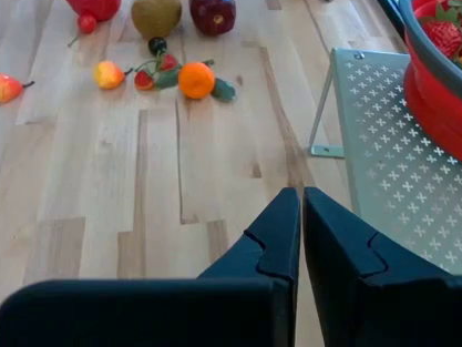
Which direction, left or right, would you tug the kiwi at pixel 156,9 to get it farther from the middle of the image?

left

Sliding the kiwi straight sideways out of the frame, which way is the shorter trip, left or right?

left

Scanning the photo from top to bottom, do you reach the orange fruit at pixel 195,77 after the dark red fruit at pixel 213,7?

yes

